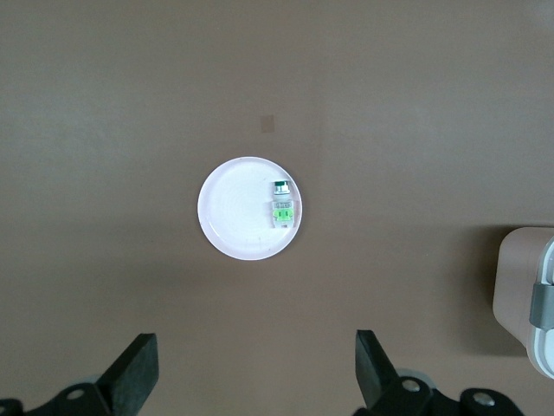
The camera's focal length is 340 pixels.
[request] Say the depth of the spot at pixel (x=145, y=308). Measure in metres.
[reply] 0.632
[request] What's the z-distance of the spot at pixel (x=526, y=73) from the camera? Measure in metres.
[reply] 0.580
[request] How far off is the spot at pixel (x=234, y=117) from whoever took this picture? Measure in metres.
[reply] 0.587
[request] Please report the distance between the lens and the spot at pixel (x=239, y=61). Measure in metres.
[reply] 0.574
